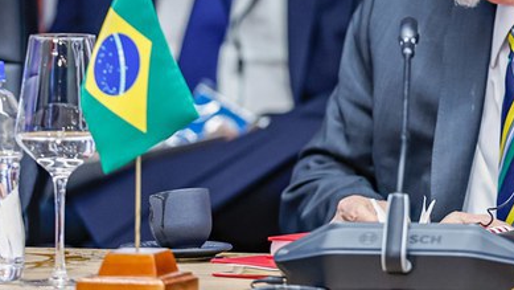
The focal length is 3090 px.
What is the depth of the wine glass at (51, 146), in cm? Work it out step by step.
Edge pixels: (54, 34), (54, 285)
Actual span ≈ 33.4 cm
Span in pixels = 285 - 34 = 251 px
Distance from the camera = focal length · actual span / span in pixels = 3090 · 33.4 / 251 = 411.2 cm
